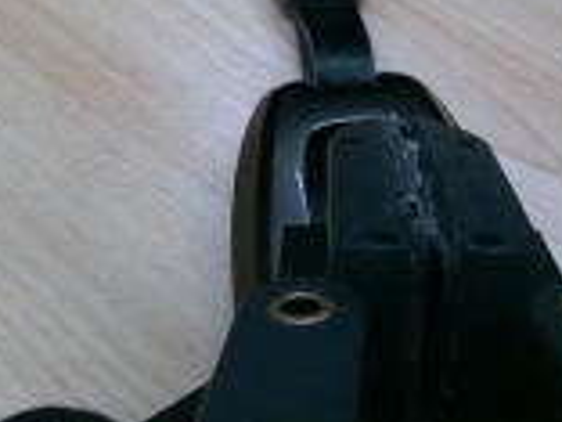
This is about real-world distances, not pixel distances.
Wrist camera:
point [23, 293] distance from point [552, 366]: 8.8 cm
distance camera to point [23, 293]: 12.7 cm
point [466, 214] depth: 8.2 cm
point [333, 290] → point [362, 229] length: 0.9 cm
point [455, 293] depth (from camera): 7.7 cm
point [333, 290] camera distance: 7.6 cm
distance camera to point [552, 366]: 6.7 cm
